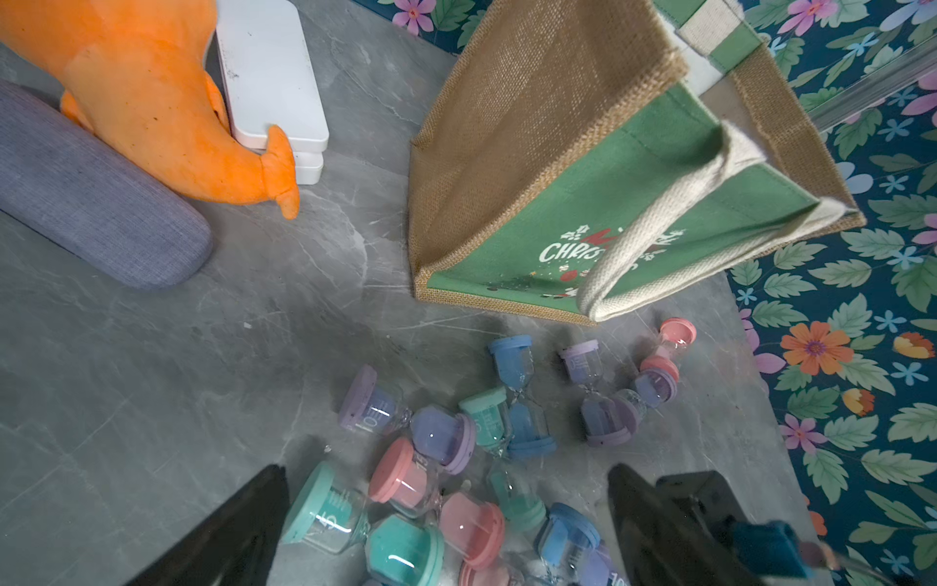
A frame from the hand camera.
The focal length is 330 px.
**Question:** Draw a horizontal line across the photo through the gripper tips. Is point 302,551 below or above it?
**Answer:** Below

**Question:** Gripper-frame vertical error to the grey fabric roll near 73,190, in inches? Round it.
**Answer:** 2 inches up

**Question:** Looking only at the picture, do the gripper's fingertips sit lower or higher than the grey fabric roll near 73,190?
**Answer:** Lower

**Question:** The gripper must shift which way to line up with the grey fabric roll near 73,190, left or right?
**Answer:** Left

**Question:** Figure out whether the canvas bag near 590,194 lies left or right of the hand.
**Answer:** Right

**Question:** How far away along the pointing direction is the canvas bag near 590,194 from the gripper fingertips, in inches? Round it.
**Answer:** 5 inches

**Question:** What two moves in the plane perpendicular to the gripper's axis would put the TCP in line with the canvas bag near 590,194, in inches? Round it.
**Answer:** 3 inches right / 2 inches up

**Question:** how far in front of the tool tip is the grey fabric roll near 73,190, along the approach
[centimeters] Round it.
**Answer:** 13 centimeters

